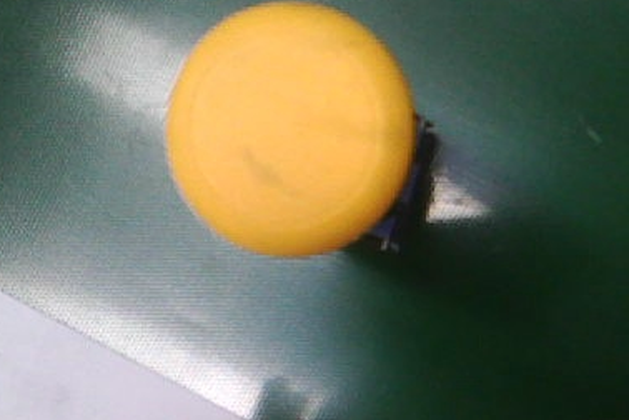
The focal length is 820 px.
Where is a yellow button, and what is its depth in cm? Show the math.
Pixel: (292, 124)
Endpoints: (290, 2), (290, 255)
Apparent span = 255 − 2 = 253 px
Physical span ≈ 3.2 cm
Distance = focal length × physical span ÷ apparent span = 820 × 3.2 ÷ 253 = 10.4 cm
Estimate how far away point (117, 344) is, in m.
0.200
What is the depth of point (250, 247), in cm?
10.9
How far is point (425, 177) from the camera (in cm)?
19.0
